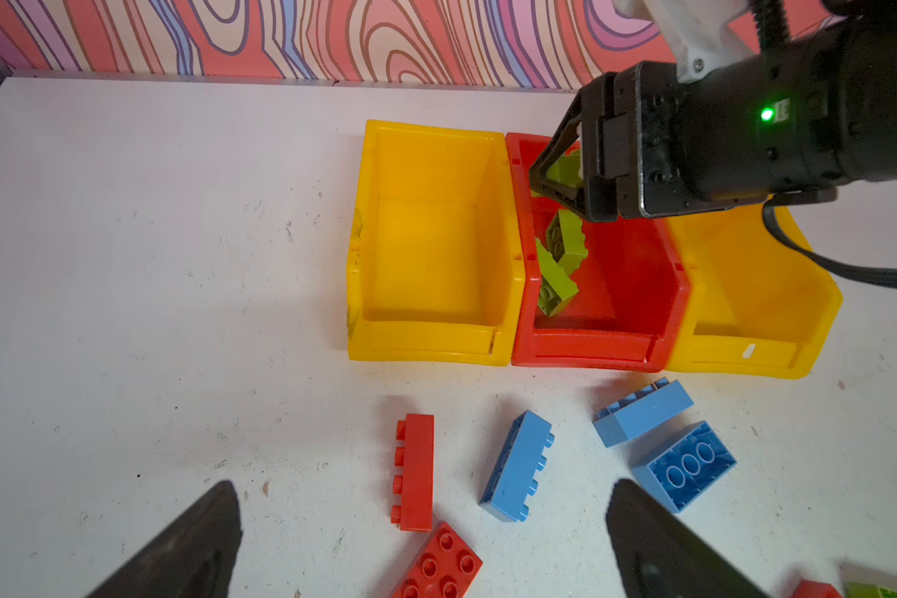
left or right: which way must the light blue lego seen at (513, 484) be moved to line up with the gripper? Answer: left
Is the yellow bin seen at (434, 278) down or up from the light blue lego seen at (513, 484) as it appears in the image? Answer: up
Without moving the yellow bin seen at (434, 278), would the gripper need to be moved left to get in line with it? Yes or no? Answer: no
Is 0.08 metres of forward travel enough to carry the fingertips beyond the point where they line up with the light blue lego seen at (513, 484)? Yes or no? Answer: no
